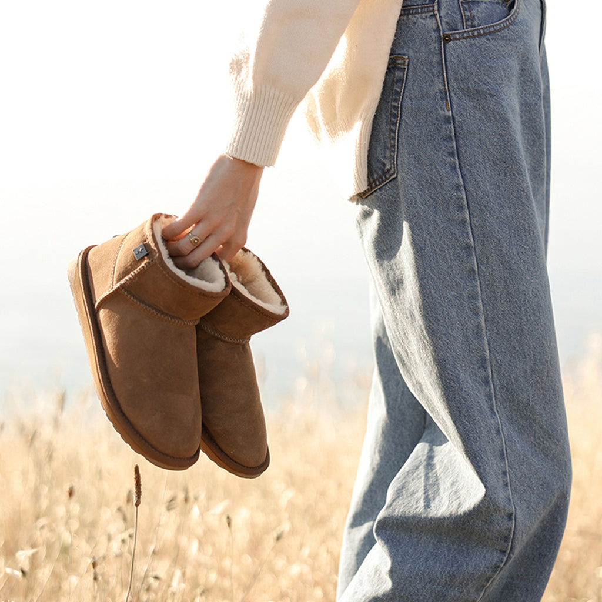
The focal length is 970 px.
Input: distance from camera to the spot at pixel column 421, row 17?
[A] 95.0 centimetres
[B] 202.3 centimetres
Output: [A]
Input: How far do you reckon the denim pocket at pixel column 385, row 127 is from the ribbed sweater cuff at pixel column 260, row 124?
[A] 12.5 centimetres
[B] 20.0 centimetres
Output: [A]
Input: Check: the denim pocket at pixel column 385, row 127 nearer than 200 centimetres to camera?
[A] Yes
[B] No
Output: [A]
